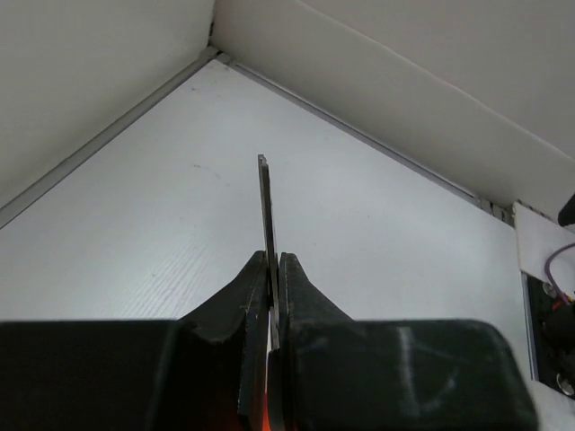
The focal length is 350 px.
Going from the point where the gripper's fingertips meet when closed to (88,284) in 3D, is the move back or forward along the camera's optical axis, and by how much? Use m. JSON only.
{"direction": "forward", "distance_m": 0.225}

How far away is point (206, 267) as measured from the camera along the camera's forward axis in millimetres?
433

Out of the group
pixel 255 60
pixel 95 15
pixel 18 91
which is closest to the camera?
pixel 18 91

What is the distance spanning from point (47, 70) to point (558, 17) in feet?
2.31

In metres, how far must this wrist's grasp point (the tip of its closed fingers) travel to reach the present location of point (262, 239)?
0.34

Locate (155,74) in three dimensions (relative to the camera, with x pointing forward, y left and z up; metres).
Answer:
(0.570, 0.219, 0.240)

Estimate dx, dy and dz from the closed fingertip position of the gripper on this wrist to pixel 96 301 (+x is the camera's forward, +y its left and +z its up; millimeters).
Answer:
(219, 199, -69)

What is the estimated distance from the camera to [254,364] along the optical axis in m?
0.08

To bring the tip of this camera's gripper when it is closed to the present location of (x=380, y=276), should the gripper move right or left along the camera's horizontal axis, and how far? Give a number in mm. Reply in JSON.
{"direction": "right", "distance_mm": 140}

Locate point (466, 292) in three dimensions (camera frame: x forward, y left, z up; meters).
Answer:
(0.564, -0.285, -0.116)

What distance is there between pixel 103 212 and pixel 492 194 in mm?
760

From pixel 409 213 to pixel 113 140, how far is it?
0.49 m

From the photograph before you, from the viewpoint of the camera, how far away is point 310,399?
1.20 inches

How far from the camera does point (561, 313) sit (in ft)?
1.80

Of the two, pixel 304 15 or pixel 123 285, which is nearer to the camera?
pixel 123 285

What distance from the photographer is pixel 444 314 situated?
521 millimetres

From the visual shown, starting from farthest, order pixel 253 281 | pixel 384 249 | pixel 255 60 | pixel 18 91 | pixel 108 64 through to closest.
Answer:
pixel 255 60 → pixel 384 249 → pixel 108 64 → pixel 18 91 → pixel 253 281

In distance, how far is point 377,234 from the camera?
0.57 metres

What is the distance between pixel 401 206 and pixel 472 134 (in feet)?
0.76

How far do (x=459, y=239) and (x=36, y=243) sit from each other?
0.64m

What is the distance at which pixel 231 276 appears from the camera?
43.8 centimetres

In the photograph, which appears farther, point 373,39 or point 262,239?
point 373,39

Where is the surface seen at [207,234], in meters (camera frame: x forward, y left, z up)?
(0.459, 0.108, -0.018)

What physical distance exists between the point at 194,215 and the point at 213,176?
7.7cm

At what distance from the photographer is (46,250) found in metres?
0.38

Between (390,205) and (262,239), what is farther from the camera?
(390,205)

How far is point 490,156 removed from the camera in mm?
716
